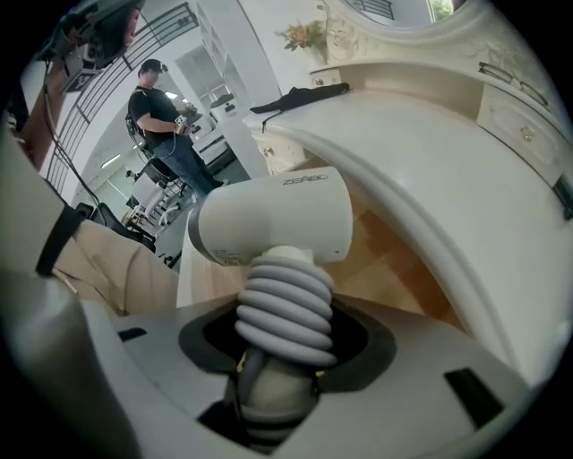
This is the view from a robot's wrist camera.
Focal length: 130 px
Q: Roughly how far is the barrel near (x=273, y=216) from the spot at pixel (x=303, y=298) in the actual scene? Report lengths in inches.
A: 1.9 in
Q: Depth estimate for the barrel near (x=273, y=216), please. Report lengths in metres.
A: 0.083 m
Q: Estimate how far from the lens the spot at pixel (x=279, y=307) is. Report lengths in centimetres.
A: 6.0 cm
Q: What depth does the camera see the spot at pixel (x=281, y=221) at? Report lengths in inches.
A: 3.3 in
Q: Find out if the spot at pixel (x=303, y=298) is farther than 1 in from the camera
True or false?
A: true
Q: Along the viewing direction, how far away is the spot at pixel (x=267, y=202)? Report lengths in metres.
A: 0.084 m
